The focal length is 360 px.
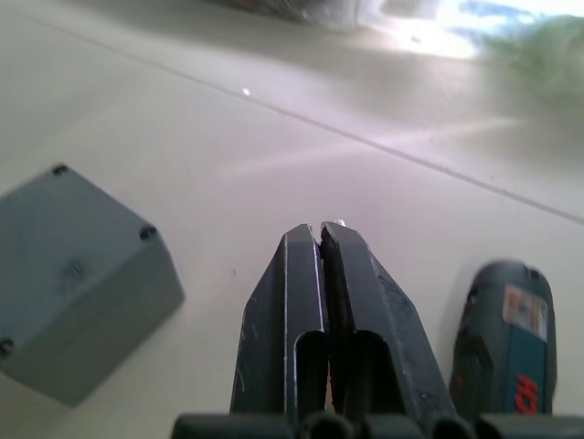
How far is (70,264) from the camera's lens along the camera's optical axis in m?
0.136

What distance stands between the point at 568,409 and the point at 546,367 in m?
0.024

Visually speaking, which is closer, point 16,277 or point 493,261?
point 16,277

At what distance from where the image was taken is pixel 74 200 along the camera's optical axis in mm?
159

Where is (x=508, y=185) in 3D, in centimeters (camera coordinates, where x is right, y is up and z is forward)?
(14.8, 2.3, 24.2)

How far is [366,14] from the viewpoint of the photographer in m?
0.396

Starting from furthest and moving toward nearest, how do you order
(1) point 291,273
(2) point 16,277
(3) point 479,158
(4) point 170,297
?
(3) point 479,158 > (4) point 170,297 > (2) point 16,277 > (1) point 291,273

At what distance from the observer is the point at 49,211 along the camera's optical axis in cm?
15.4

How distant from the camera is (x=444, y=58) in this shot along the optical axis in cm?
36.9

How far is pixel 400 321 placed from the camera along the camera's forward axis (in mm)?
64

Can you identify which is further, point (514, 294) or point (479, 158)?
point (479, 158)

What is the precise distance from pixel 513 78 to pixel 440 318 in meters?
0.278

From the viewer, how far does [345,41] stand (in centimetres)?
40.0

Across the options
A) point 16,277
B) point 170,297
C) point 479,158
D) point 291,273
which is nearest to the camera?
point 291,273

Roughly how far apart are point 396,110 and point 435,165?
0.076m

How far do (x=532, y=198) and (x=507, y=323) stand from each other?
0.384 ft

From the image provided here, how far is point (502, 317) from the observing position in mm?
158

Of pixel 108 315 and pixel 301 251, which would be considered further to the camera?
pixel 108 315

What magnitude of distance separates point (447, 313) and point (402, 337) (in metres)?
0.137

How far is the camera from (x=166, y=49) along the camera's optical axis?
0.388 metres

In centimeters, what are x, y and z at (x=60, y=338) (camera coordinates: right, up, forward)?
(-8.5, -4.4, 12.9)

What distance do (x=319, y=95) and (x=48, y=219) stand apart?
9.57 inches

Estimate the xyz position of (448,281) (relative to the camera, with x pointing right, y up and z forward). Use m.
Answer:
(0.085, -0.033, 0.193)
